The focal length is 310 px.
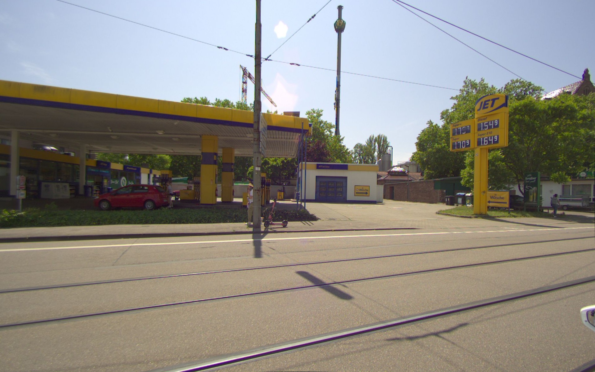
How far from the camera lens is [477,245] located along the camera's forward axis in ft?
29.9

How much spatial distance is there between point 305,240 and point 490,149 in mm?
22689

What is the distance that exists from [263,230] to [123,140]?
20.5 metres

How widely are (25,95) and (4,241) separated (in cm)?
805

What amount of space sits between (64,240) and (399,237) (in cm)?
1017

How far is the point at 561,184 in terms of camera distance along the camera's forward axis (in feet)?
113

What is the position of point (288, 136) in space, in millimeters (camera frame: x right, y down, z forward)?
(-726, -3381, 20613)

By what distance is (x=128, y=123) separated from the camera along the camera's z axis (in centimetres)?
1812

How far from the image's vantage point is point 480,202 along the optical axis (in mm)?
21414

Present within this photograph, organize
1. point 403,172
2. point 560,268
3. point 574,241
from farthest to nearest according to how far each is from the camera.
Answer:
1. point 403,172
2. point 574,241
3. point 560,268

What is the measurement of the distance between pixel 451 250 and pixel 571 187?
3657 cm

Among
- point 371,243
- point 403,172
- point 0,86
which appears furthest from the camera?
point 403,172

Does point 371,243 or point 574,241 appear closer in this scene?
point 371,243

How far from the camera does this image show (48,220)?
11463 mm

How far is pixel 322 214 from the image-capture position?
1826 centimetres

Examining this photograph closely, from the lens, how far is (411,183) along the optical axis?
48421mm

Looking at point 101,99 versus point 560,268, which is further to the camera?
point 101,99

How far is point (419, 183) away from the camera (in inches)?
1785

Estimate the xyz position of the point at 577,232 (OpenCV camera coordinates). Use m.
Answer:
(12.06, 1.82, 13.24)

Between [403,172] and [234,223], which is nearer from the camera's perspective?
[234,223]

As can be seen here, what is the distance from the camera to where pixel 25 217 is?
11298 mm

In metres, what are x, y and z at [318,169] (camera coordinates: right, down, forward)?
(2.18, -2.12, 36.33)

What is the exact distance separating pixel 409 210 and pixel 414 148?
28230 millimetres
